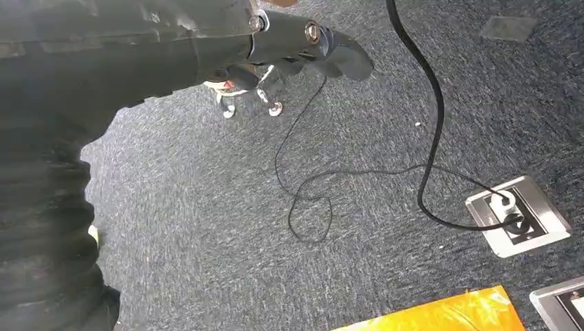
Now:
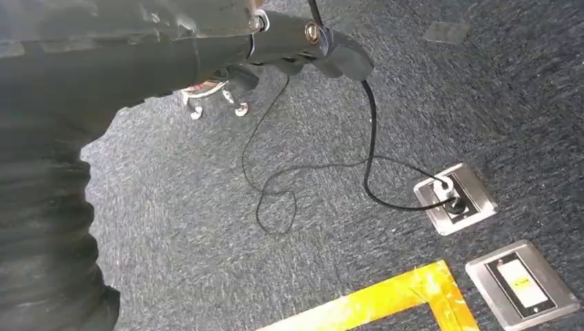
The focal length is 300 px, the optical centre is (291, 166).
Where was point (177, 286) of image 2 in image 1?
[205, 288]
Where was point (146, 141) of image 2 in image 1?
[178, 139]
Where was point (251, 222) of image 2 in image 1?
[283, 227]
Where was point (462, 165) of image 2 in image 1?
[525, 178]
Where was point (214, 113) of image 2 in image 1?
[247, 112]
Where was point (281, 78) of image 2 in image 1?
[318, 78]
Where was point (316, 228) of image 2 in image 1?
[353, 239]
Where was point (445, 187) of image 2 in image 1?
[506, 203]
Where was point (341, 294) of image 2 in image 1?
[380, 313]
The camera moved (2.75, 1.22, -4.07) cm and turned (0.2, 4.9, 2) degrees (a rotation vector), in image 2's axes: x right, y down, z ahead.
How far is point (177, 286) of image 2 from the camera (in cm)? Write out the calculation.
In image 1: (205, 288)
Lens distortion: small
Without the rotation = (205, 288) rotated by (-0.2, -4.9, -2) degrees = (181, 296)
Disparity in y = 296 - 286 = 10 px
Pixels from centre = 296 - 166 = 130 px
Depth = (focal length × move down - pixels from centre × move ahead) / disparity = (300 × 1.22 - 130 × (-4.07)) / 10 = (366 - (-529.1)) / 10 = 895.1 / 10 = 89.5 cm
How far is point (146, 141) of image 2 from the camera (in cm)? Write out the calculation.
In image 1: (178, 139)
Lens distortion: small
Without the rotation = (178, 139) rotated by (-0.2, -4.9, -2) degrees = (147, 144)
Disparity in y = 144 - 141 = 3 px, too small to triangulate
Depth by eye ≈ 124.9 cm
